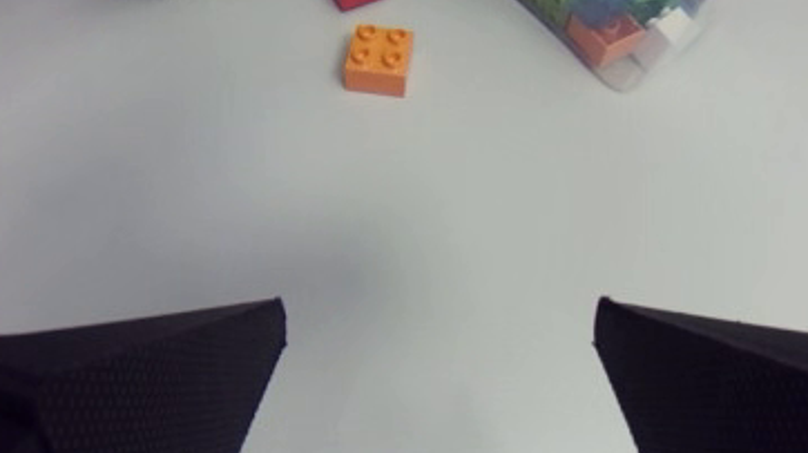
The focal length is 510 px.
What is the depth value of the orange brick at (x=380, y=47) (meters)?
0.256 meters.

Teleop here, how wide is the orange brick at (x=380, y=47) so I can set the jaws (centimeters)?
3.1 centimeters.

